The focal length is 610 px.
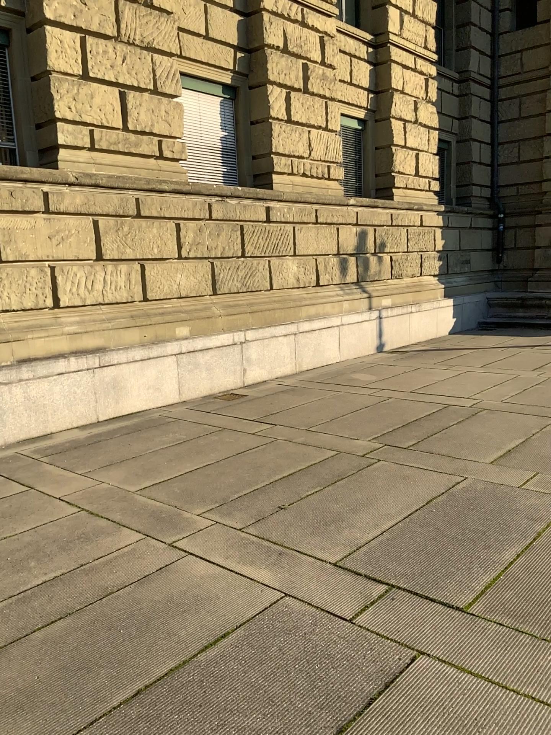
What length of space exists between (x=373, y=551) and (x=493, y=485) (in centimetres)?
133

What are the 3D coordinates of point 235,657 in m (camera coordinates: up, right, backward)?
(-1.24, -0.16, -2.55)

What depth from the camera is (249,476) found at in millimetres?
4797

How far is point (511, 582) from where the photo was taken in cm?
288

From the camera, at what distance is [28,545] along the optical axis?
3.70 m

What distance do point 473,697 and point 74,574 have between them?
2147mm

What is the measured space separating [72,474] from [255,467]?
4.88ft

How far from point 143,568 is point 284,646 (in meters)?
1.08

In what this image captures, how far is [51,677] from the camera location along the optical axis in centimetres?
249

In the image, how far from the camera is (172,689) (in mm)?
2379

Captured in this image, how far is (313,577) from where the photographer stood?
319 cm

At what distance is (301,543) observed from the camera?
360 cm

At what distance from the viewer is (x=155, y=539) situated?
374 cm

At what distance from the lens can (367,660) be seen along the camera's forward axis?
2.48m

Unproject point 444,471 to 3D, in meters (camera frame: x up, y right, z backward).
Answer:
(-0.85, 1.31, -4.67)

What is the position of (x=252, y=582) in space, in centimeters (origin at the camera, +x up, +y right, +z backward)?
(-116, -11, -316)
